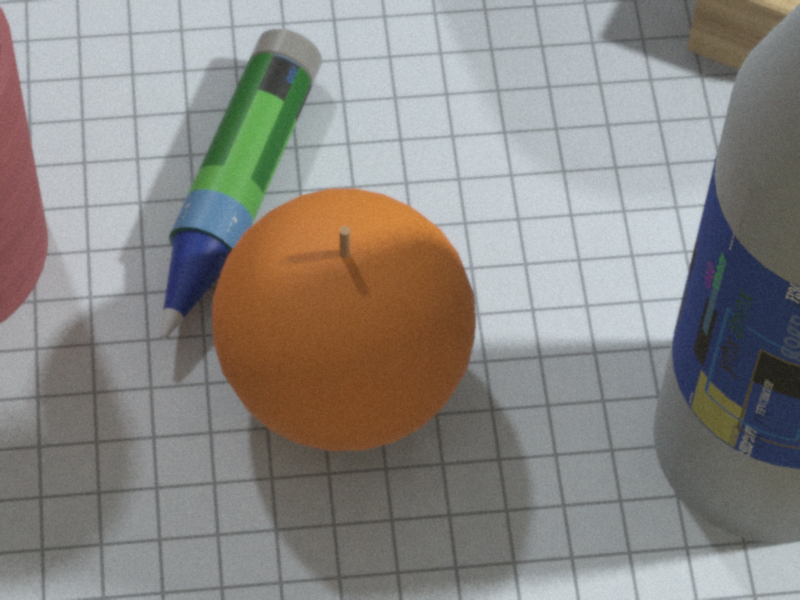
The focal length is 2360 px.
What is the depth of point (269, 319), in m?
0.560
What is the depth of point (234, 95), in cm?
64.3
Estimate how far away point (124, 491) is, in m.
0.595
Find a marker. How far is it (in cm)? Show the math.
Position in the image: (238, 167)
Edges: (198, 171), (262, 200)
Size in pixels = sqrt((262 - 198)**2 + (200 - 171)**2) = 70 px
Physical size ~ 1.9 cm
Distance = focal length * physical size / size in pixels = 2360 * 1.9 / 70 = 64.1 cm
